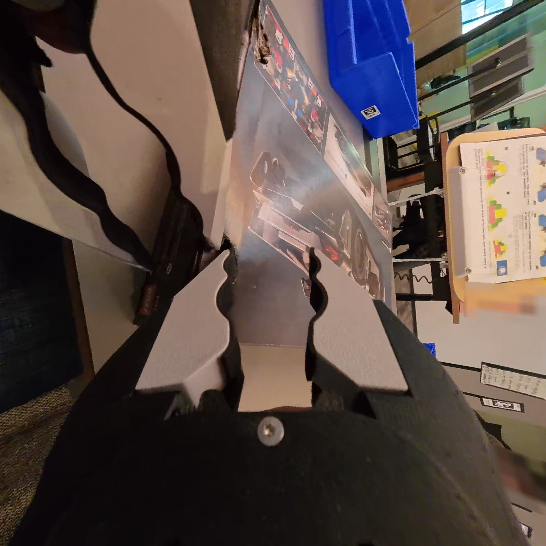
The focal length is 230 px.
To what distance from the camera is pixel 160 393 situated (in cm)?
6.0

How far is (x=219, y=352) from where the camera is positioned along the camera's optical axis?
0.07 meters

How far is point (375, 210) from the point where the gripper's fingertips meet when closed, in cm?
28.4

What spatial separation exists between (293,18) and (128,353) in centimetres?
49.0

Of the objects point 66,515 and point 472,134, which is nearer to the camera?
point 66,515

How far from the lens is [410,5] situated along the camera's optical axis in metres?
2.33

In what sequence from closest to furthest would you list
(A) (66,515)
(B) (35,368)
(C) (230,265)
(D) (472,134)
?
(A) (66,515) < (C) (230,265) < (B) (35,368) < (D) (472,134)

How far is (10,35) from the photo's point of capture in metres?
0.06

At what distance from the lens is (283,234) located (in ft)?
0.59

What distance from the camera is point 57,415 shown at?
0.63 m

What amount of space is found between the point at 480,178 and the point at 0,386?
2.312ft

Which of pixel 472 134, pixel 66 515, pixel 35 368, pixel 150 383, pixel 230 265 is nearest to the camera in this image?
pixel 66 515

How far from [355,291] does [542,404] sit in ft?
17.74

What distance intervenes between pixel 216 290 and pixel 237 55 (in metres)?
0.08

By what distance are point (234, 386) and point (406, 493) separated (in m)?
0.20

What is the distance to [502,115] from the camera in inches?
163.11

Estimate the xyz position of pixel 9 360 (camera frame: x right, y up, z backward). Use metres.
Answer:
(-0.167, -0.055, -0.145)

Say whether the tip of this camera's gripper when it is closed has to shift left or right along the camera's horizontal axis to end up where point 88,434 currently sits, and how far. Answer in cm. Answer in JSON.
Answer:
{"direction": "left", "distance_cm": 4.2}

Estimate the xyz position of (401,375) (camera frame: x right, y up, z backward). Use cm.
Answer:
(3.6, -2.9, -6.5)

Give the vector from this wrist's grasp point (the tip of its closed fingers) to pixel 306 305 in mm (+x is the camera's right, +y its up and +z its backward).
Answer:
(28, -43, -44)

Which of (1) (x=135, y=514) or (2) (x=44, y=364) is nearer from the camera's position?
(1) (x=135, y=514)

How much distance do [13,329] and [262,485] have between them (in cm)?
19.1

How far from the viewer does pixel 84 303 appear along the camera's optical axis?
0.14 meters

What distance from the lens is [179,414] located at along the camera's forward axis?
6.0 centimetres

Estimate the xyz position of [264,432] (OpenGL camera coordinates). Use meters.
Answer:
(-0.002, -0.035, -0.051)

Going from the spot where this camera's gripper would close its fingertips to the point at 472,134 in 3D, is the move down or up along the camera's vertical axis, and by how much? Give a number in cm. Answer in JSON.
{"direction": "up", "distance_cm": 25.5}
